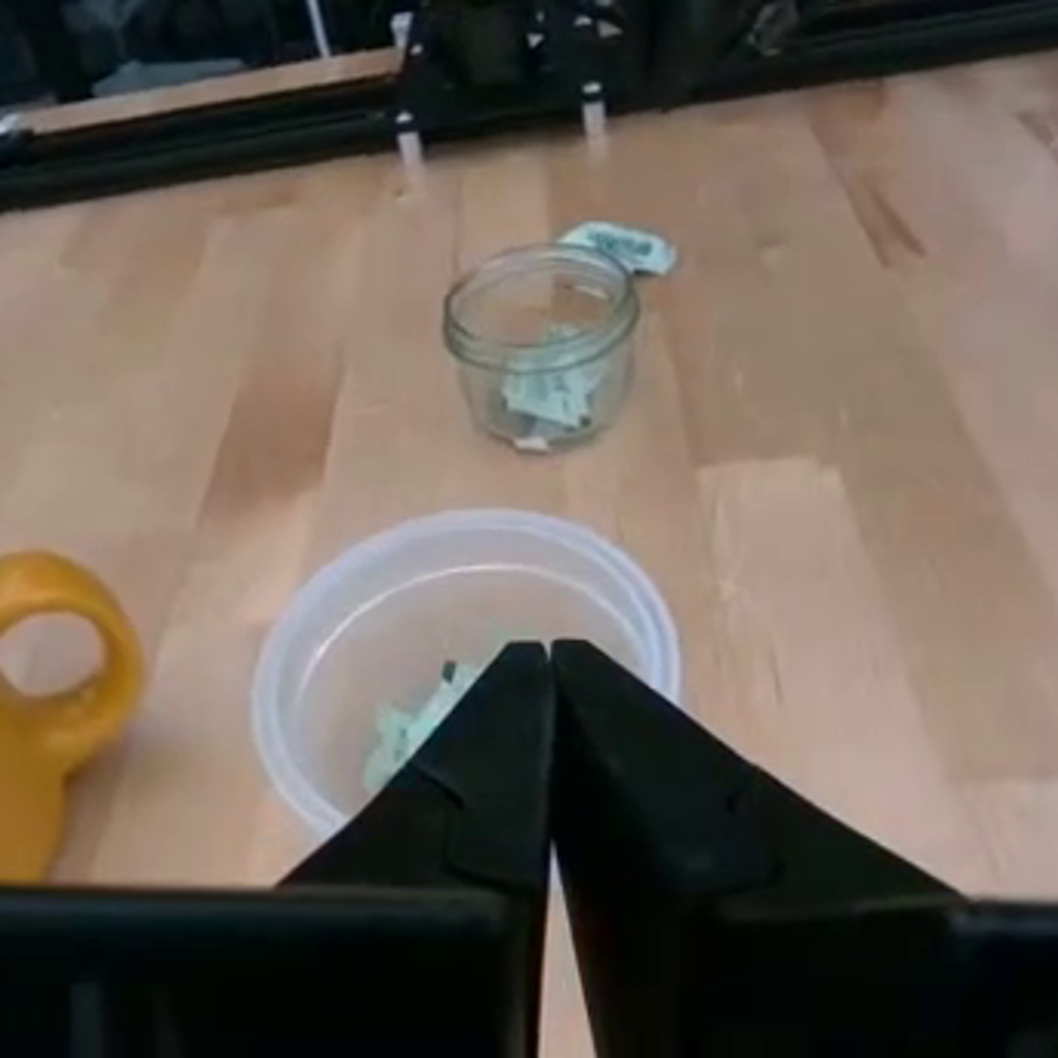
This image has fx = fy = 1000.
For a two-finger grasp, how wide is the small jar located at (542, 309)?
~6.5 centimetres.
